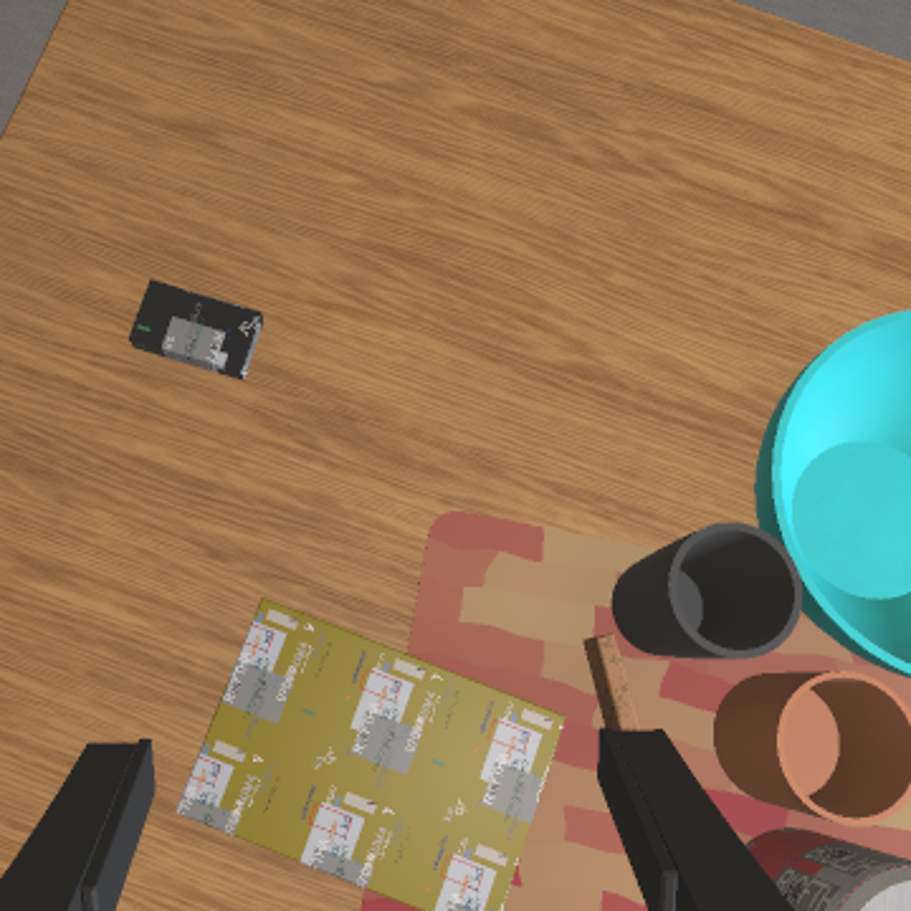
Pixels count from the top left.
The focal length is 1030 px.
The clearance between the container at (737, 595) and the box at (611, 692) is 8 millimetres.
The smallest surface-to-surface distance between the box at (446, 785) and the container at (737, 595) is 50 millimetres.
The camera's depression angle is 75 degrees.
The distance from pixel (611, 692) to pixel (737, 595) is 71 millimetres.
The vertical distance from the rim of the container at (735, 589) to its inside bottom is 91 millimetres.
